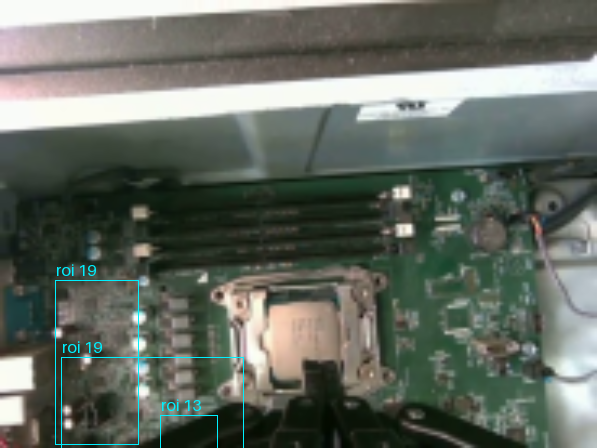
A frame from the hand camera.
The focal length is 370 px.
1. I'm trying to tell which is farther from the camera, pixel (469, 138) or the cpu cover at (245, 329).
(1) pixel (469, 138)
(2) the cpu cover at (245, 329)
2
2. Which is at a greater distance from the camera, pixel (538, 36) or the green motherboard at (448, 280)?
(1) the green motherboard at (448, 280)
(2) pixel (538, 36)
1
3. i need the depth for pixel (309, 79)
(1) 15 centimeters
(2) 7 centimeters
2
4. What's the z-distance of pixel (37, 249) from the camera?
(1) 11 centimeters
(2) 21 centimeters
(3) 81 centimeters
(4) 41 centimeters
2
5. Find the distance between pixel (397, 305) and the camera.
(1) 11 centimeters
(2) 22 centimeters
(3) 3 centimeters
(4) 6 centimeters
2
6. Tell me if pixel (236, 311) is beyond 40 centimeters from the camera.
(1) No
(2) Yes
1
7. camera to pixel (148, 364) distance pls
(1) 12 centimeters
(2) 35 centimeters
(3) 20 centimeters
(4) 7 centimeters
3
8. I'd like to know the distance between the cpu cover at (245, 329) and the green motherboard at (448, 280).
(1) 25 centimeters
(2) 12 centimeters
2
